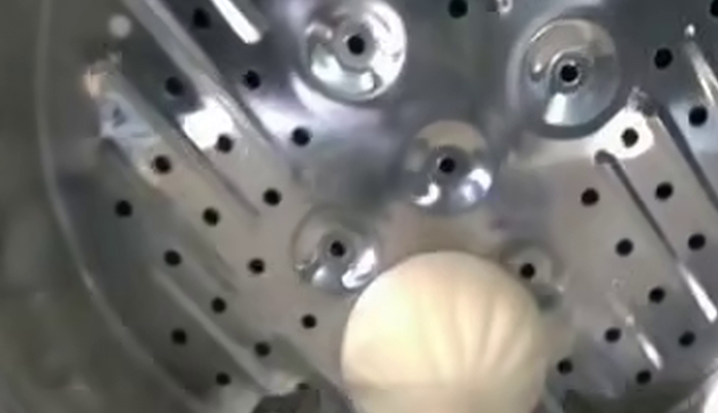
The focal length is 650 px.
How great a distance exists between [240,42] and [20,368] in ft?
0.41

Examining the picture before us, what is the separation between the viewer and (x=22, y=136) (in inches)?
8.78

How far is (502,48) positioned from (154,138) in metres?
0.12

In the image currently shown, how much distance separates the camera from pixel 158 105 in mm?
235

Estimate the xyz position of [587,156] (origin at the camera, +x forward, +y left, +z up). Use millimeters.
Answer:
(226, -81, 18)

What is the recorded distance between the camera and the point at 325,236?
0.25 meters

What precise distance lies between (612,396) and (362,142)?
0.472ft

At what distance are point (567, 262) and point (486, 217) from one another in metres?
0.04

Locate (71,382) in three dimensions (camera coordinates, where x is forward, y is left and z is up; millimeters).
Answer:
(221, 96, -59)

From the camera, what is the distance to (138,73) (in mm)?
232

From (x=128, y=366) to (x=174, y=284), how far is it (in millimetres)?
35

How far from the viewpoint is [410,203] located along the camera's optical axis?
238mm

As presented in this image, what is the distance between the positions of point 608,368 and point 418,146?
4.61 inches

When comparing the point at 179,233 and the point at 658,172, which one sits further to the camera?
the point at 179,233

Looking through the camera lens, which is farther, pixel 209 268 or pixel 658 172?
pixel 209 268

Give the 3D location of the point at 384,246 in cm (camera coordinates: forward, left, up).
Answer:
(24.4, -1.0, -1.5)

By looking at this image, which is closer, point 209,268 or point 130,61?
point 130,61

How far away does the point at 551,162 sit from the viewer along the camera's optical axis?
0.23 meters

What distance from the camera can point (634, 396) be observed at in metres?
0.25

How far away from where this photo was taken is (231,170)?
0.24 m

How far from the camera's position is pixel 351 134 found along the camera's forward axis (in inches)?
9.18
